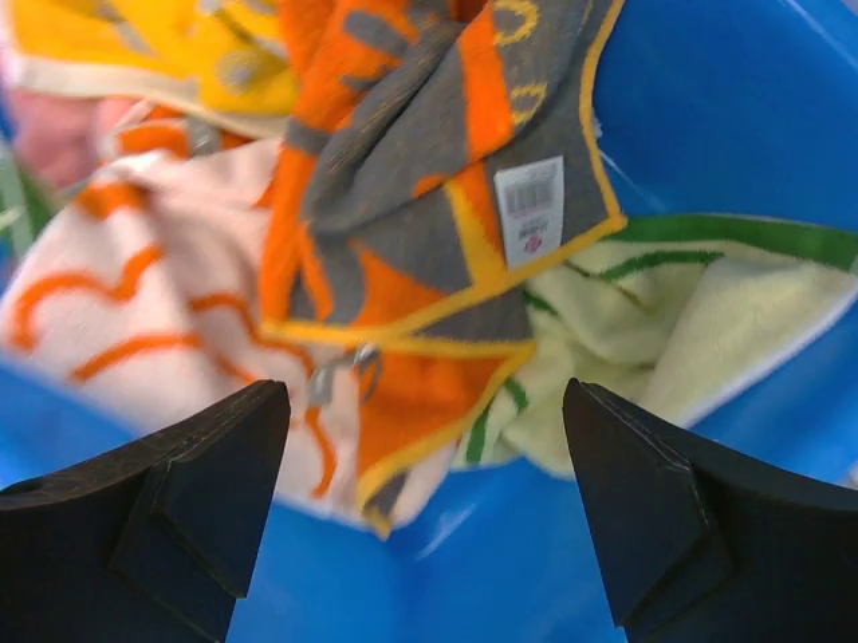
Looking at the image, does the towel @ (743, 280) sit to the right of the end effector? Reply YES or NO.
YES.

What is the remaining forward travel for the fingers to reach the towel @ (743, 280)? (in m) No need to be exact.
0.07 meters.

